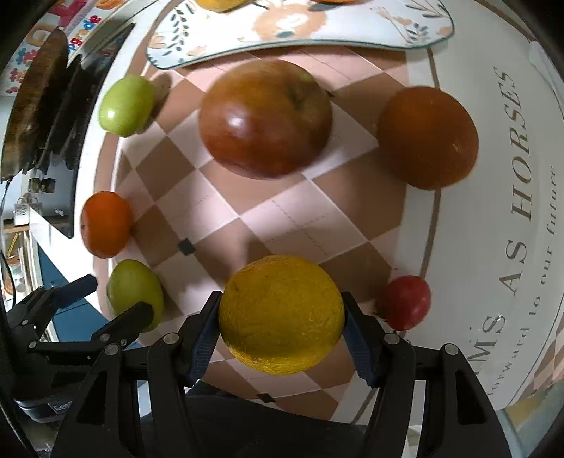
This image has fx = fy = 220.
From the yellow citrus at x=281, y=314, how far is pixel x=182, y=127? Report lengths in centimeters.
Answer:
The yellow citrus at x=281, y=314 and pixel x=182, y=127 sit about 16.2 cm from each other.
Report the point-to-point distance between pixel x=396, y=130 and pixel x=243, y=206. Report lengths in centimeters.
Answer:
As the crow flies, pixel x=396, y=130 to pixel x=243, y=206 is 10.3 cm.
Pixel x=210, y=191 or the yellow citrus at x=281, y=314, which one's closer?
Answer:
Looking at the yellow citrus at x=281, y=314 and pixel x=210, y=191, what sits nearer the lens is the yellow citrus at x=281, y=314.
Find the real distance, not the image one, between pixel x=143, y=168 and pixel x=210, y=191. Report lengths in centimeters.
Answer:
Straight-line distance, pixel x=143, y=168 to pixel x=210, y=191: 8.5 cm.
